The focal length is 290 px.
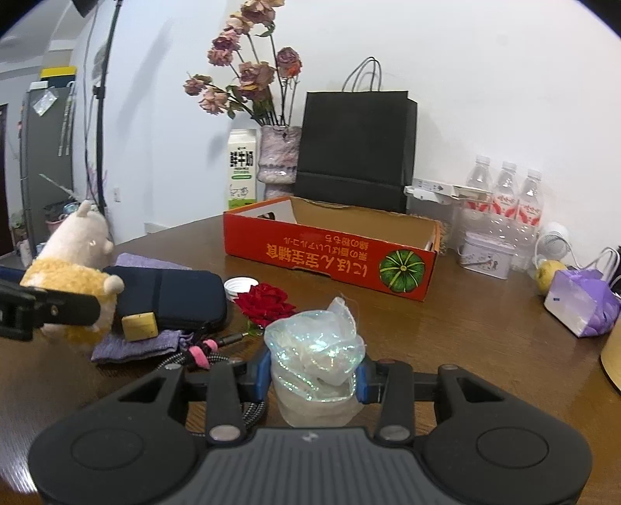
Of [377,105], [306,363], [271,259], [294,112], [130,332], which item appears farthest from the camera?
[294,112]

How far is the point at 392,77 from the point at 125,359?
73.5cm

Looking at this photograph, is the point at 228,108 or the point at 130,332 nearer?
the point at 130,332

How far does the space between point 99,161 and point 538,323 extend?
45.72 inches

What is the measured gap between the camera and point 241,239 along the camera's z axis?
1.433 ft

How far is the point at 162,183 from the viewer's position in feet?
3.60

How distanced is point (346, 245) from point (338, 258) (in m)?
0.02

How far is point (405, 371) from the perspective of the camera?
8.8 cm

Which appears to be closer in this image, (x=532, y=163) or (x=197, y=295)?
(x=197, y=295)

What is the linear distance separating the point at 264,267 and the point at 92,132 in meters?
2.08

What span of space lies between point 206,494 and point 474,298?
424 mm

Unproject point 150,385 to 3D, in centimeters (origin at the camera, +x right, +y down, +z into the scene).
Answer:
(-5.0, 3.3, 7.5)

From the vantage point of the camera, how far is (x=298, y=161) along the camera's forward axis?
24.78 inches

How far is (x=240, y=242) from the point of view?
17.35 inches

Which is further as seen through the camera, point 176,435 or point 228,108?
point 228,108

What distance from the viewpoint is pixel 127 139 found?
1.16m

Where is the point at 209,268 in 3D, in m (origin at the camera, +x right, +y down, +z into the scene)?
(-0.152, -0.018, 0.413)

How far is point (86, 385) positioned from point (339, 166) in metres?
0.58

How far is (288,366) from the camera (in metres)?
0.11

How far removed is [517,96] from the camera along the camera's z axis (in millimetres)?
409

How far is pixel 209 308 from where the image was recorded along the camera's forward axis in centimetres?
26.2

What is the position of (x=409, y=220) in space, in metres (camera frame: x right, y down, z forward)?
(0.191, -0.117, 0.530)

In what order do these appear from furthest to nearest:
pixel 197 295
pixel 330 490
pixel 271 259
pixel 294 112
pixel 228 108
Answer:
pixel 294 112 → pixel 228 108 → pixel 271 259 → pixel 197 295 → pixel 330 490
